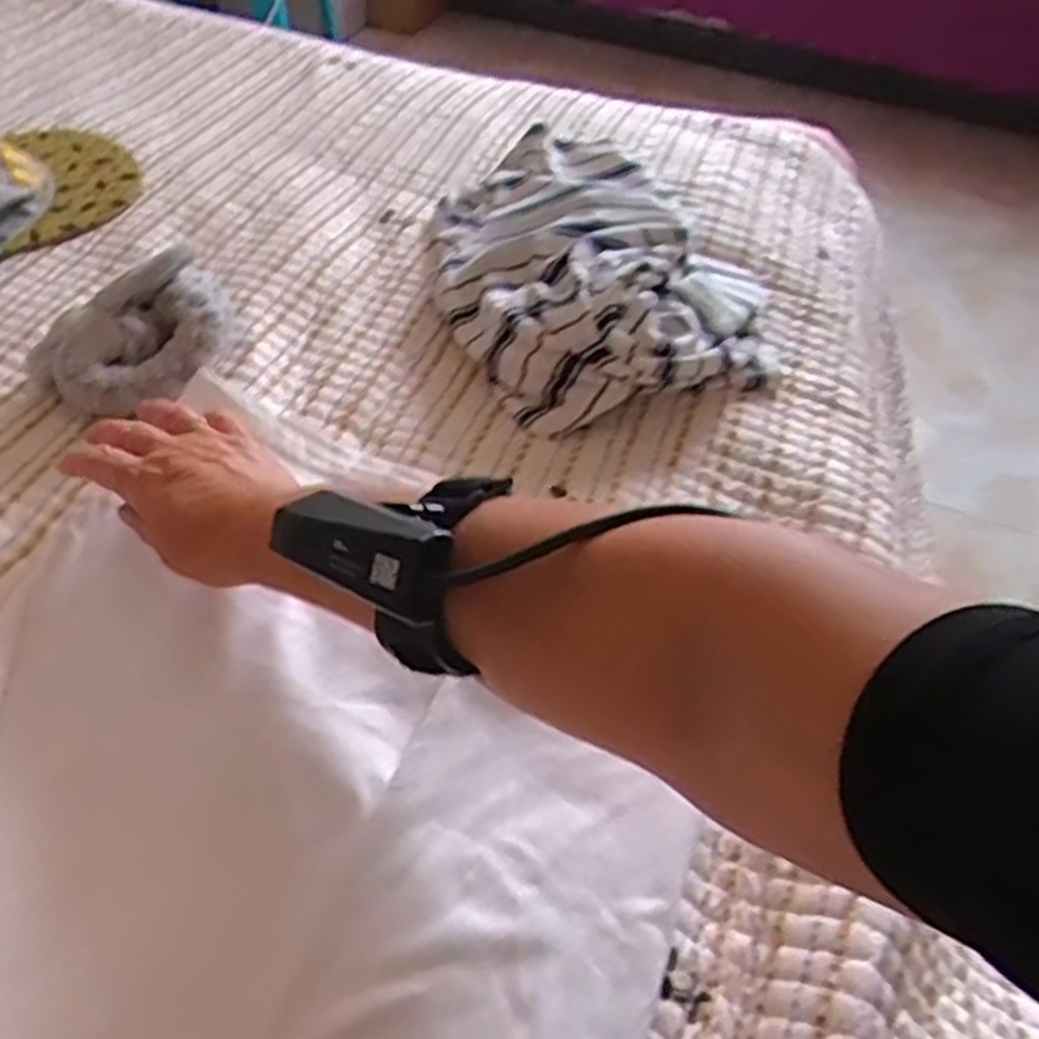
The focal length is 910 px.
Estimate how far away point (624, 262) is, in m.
0.624
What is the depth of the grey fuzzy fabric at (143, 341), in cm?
56.0
